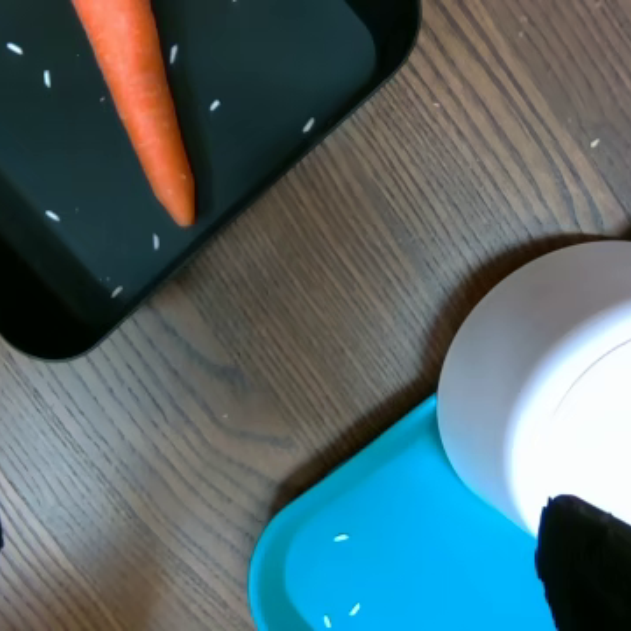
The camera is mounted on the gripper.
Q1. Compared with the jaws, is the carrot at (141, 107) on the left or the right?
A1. left

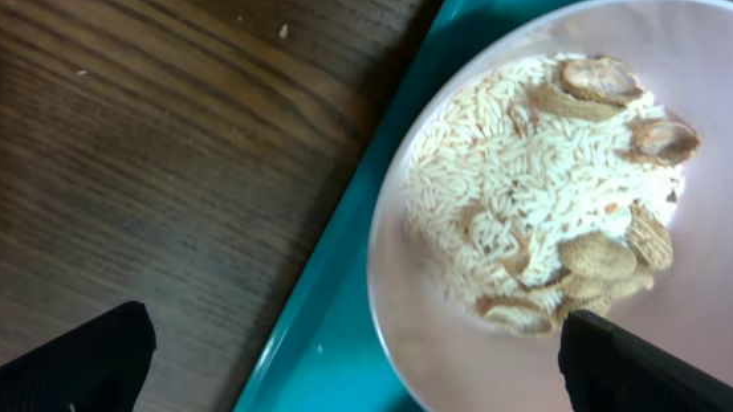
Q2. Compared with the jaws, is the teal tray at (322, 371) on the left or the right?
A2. left

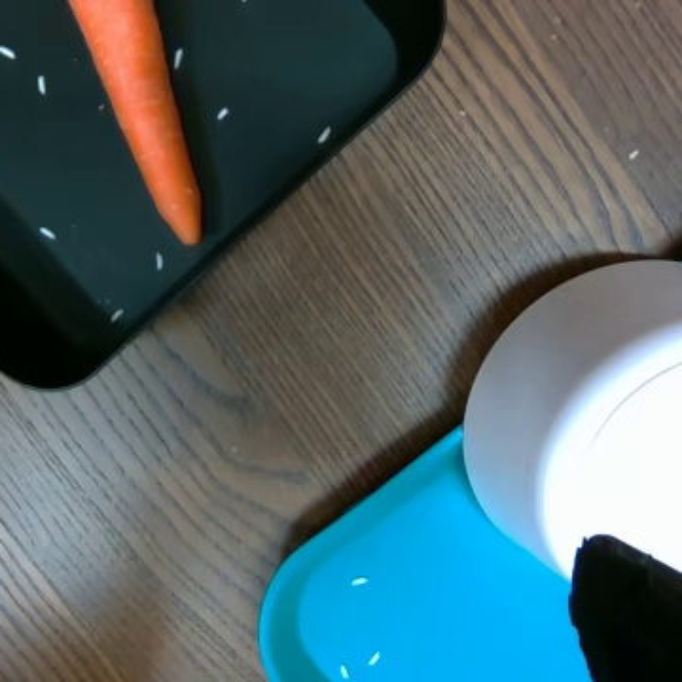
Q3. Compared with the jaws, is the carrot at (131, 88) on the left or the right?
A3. left

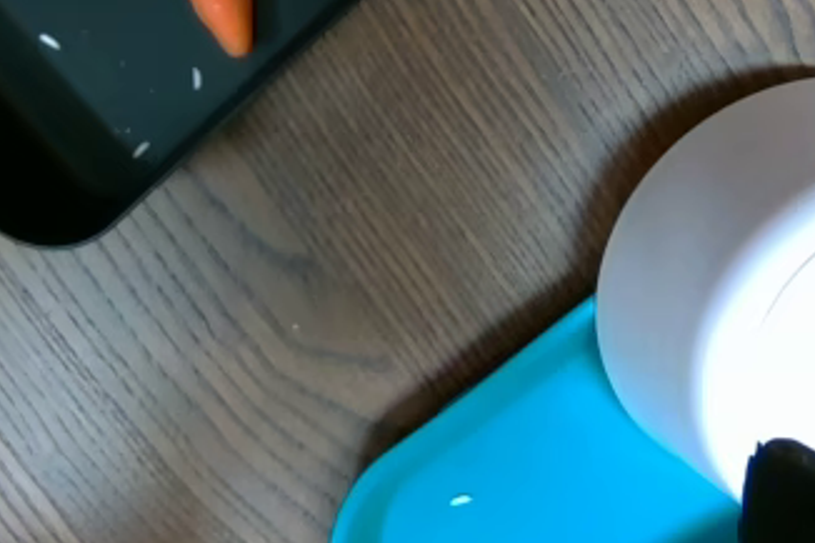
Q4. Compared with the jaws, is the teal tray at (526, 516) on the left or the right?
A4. right

